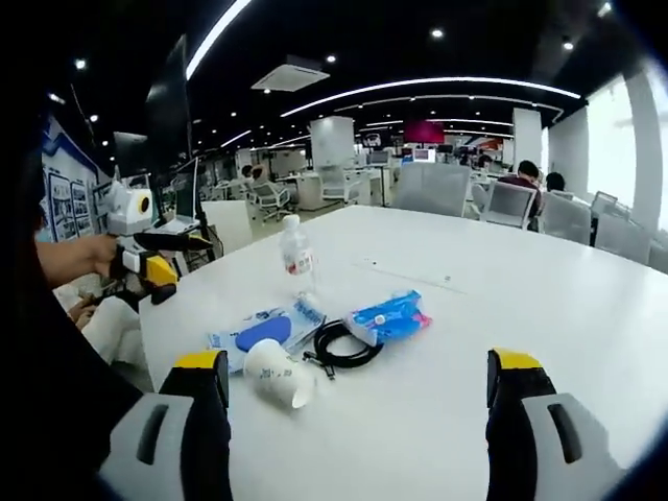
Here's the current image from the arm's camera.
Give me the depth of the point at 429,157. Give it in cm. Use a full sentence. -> The estimated depth of the point at 429,157 from the camera is 344.9 centimetres.
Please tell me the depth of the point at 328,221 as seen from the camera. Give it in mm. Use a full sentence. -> The point at 328,221 has a depth from the camera of 1019 millimetres.
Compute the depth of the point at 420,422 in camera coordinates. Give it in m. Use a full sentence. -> Measured from the camera, the point at 420,422 is 0.210 metres away.
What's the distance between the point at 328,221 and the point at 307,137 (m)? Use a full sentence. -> Going straight from the point at 328,221 to the point at 307,137 covers 5.735 metres.
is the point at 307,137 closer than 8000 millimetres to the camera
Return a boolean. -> true
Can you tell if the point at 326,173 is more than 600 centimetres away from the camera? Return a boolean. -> false
